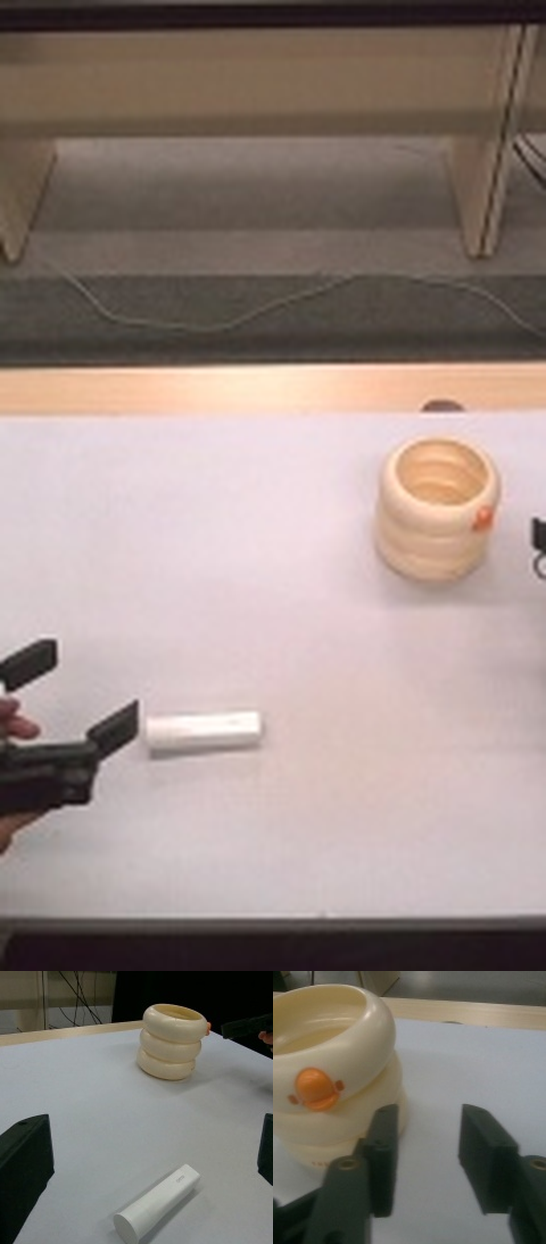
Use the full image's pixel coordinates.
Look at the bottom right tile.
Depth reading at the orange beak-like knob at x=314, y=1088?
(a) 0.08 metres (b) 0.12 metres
b
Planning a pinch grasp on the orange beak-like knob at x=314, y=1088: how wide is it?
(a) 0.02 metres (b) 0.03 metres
a
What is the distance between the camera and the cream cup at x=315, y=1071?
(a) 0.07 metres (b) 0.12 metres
b
